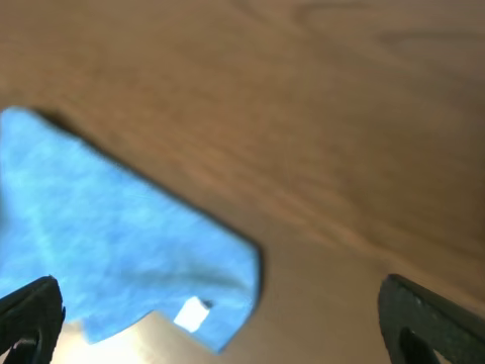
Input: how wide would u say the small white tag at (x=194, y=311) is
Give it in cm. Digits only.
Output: 2.3
